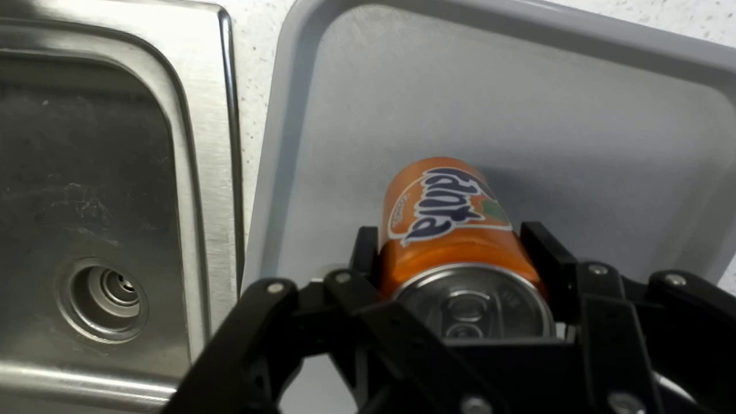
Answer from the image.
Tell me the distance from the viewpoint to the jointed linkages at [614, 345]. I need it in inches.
I'd say 3.4 inches.
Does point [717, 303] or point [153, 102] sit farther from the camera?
Point [153, 102] is farther.
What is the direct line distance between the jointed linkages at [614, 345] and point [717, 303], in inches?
1.7 inches
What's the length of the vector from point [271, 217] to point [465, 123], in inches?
That's roughly 5.4 inches.
